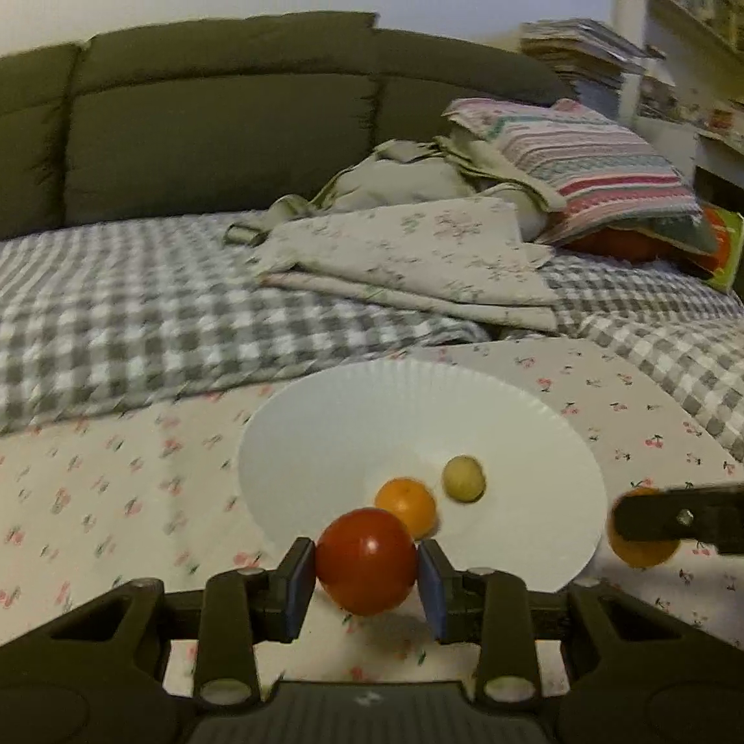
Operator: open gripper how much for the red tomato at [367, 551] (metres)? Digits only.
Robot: 0.030
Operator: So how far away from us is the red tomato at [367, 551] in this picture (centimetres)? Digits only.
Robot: 14.0
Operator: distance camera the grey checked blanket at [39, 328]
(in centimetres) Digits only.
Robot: 33.9
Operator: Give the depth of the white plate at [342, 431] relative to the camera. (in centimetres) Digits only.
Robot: 31.6
